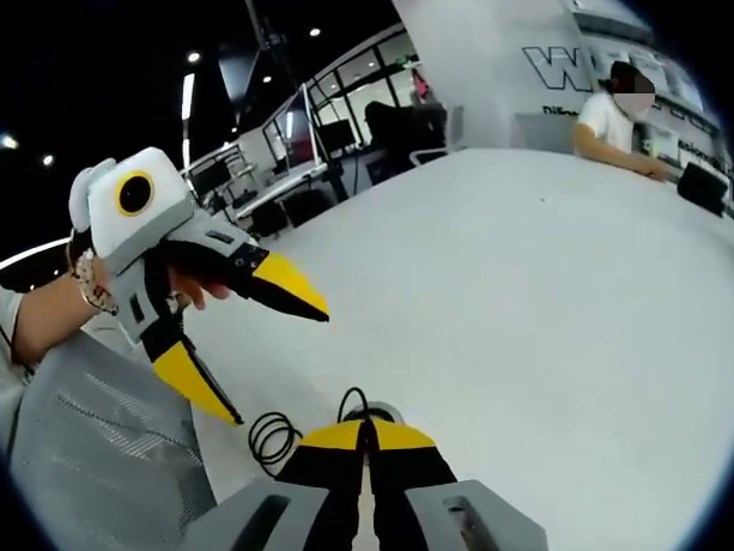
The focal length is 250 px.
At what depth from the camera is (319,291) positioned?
32.2 cm

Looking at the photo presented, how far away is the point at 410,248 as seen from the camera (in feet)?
1.13

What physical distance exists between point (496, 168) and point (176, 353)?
2.483 ft

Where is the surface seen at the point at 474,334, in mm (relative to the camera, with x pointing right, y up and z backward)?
(88, -47, -191)

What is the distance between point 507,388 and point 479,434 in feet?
0.13

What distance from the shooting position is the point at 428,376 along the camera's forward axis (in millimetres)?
173

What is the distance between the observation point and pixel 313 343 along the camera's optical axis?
0.798ft

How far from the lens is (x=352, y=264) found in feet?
1.17

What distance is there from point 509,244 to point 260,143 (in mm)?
5788

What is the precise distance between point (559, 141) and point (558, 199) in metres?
2.09

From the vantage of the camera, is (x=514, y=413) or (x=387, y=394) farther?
(x=387, y=394)

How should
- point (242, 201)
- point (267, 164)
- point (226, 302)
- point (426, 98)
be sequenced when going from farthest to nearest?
point (267, 164)
point (426, 98)
point (242, 201)
point (226, 302)

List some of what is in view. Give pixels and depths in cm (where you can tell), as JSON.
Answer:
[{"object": "wheel", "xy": [383, 411], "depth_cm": 14.2}, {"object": "thin black rubber ring", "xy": [351, 404]}]

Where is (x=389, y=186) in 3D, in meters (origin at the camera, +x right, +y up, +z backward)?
(0.064, 0.255, -0.691)

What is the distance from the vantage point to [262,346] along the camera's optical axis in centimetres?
26.2

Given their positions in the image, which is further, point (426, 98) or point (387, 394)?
point (426, 98)

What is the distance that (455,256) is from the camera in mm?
294

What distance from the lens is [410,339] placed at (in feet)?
0.69
